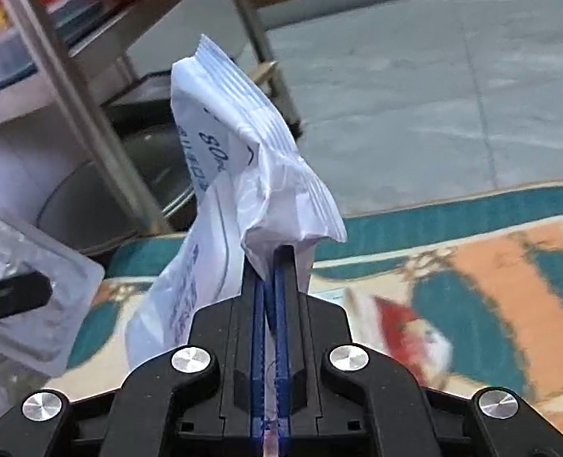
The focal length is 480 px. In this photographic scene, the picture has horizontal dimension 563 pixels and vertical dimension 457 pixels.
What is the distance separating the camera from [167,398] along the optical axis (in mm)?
74

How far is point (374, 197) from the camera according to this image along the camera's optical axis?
84.7cm

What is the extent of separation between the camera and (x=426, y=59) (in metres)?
1.144

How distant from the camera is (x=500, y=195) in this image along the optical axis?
0.416 metres

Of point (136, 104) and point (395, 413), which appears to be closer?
point (395, 413)

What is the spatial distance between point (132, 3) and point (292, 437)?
24.43 inches

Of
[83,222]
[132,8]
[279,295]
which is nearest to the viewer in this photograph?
[279,295]

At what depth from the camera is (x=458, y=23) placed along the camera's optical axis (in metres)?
1.230

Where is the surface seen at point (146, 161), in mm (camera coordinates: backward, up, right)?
(-730, 101, -213)

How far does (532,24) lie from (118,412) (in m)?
1.362

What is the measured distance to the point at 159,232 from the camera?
56.8cm

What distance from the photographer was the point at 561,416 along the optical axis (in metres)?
0.258

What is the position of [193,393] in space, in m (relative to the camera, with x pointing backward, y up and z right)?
(-0.079, -0.029, -0.015)

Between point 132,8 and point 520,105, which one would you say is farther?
point 520,105

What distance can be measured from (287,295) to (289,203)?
26mm

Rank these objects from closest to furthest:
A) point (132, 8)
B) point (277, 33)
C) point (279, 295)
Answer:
point (279, 295)
point (132, 8)
point (277, 33)

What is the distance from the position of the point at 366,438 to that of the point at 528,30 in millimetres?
1304

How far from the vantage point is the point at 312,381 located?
83 millimetres

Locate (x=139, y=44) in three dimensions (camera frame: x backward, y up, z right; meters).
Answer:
(-1.105, 0.456, -0.361)

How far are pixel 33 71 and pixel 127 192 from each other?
17.4 centimetres

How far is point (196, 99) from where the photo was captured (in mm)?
135

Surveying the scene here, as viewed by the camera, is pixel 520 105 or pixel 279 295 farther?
pixel 520 105

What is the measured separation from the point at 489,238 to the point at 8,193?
0.777 metres
